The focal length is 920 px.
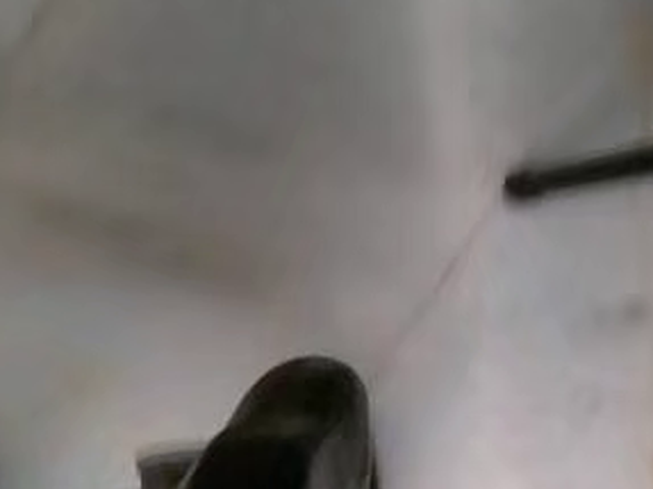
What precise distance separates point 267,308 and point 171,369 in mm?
79

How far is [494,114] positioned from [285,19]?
0.158 meters

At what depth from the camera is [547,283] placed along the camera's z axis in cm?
63.4

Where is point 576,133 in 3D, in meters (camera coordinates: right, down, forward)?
(0.175, -0.078, 0.635)

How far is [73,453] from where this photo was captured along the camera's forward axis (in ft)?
2.175

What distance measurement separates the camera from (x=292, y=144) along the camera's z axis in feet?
2.156

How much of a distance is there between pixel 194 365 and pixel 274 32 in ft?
0.774

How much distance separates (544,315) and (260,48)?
0.270 meters

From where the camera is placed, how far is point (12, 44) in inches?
26.75

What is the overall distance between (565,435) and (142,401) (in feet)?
0.974

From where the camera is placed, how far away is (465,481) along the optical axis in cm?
63.7

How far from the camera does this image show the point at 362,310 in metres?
0.649

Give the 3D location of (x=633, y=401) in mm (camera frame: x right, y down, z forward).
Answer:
(217, 111, 624)

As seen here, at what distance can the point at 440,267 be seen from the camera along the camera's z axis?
64.3cm

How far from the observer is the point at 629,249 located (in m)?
0.628

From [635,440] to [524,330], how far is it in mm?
112

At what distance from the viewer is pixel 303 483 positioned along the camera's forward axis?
0.230 ft

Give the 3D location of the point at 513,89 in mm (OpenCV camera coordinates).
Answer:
(130, -108, 641)
